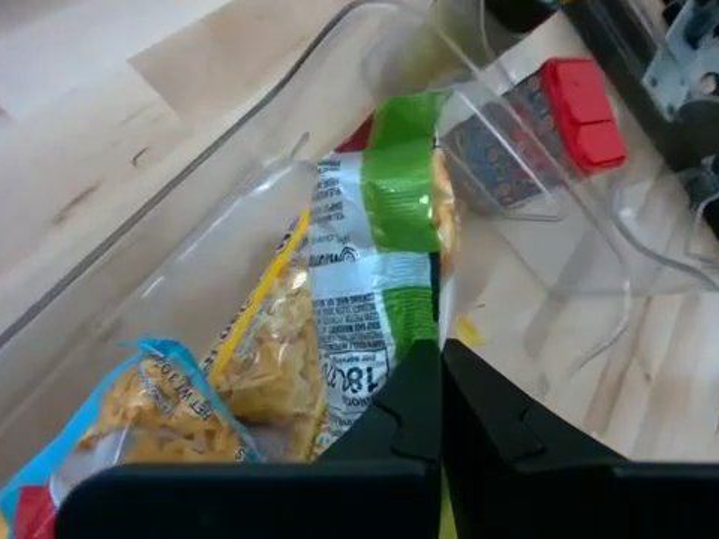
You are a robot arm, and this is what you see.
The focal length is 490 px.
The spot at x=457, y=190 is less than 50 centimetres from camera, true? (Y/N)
Y.
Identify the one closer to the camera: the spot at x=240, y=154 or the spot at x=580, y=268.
The spot at x=240, y=154.
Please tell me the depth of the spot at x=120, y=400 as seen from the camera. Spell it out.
Fifteen centimetres.
